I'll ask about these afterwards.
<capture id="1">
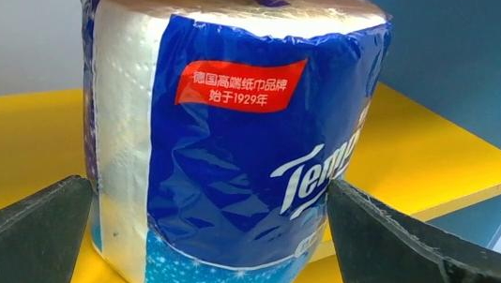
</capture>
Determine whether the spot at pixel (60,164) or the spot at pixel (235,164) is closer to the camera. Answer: spot at pixel (235,164)
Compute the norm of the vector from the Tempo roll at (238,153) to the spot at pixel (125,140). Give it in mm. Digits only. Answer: 36
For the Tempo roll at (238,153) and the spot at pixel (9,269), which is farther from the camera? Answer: Tempo roll at (238,153)
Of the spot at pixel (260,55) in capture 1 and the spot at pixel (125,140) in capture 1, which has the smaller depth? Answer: spot at pixel (260,55) in capture 1
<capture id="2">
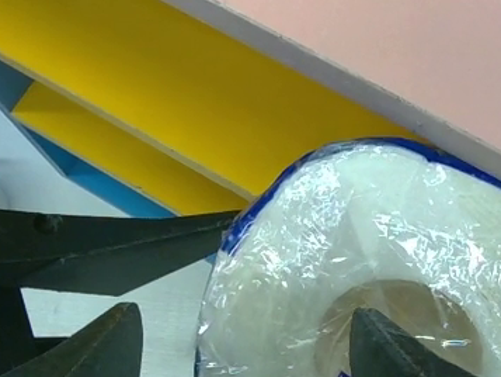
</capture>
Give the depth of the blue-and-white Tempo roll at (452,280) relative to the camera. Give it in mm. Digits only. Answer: 138
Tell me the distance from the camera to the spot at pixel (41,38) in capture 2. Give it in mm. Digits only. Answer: 294
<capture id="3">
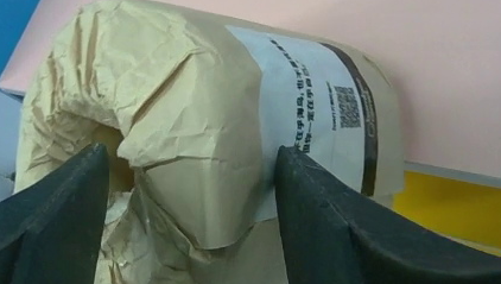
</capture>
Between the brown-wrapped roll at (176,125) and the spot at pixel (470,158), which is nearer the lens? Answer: brown-wrapped roll at (176,125)
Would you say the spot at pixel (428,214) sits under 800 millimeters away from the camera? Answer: Yes
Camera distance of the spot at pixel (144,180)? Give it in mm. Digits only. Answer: 131
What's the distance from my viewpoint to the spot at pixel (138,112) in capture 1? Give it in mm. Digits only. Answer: 114
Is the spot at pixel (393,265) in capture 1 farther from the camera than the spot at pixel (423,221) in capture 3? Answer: No
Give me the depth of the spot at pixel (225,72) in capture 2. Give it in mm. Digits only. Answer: 287
